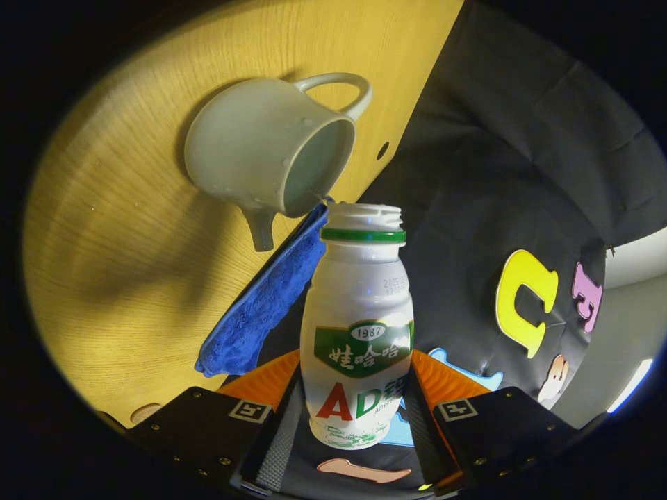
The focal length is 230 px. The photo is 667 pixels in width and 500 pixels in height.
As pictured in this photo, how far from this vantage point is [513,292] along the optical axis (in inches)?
16.19

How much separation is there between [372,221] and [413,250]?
416 millimetres

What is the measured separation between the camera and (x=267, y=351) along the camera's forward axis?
410 millimetres

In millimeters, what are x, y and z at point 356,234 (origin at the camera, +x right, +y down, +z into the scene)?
(8, -6, 80)

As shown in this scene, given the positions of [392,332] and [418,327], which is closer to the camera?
[392,332]

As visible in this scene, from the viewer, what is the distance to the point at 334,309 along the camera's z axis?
81 millimetres

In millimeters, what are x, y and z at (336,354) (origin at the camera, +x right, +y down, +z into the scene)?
(1, 47, 80)

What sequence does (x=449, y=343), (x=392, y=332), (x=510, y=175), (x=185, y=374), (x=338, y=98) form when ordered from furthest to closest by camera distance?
1. (x=510, y=175)
2. (x=449, y=343)
3. (x=185, y=374)
4. (x=338, y=98)
5. (x=392, y=332)

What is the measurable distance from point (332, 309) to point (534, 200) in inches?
27.86

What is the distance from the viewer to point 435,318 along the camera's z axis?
1.335ft

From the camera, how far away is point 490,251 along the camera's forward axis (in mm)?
460

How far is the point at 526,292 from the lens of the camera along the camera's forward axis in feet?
1.342

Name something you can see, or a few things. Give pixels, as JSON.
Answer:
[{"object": "blue cloth", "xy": [267, 298]}, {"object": "wooden table", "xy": [114, 278]}, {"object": "white water bottle", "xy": [358, 312]}, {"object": "white teapot", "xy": [253, 153]}]

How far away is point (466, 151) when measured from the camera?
1.546 feet

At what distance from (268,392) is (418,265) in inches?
17.03

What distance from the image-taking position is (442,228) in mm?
487

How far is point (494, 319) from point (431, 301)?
18.3 cm

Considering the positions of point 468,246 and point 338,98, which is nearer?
point 338,98
